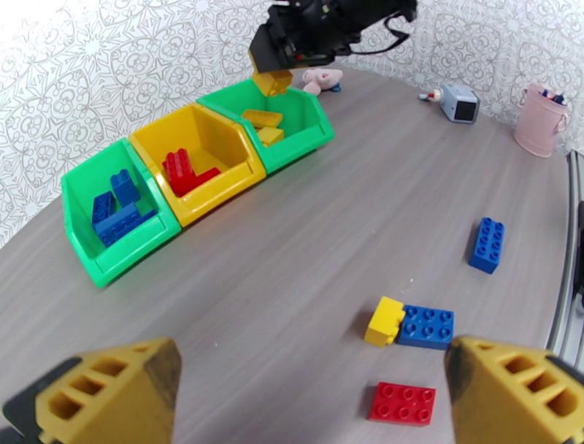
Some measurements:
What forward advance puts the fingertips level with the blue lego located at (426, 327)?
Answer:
0.097 metres.
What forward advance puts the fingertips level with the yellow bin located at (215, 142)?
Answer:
0.358 metres.
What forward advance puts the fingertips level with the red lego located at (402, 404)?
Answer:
0.039 metres.
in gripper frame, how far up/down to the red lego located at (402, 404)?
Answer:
0.129 metres down.
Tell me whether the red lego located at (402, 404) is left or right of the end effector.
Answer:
Right.
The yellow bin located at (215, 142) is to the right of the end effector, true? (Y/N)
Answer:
N.
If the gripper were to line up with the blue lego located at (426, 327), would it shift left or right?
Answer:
Right.
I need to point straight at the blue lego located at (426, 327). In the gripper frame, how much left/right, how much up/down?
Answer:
0.099 metres right, 0.105 metres down.
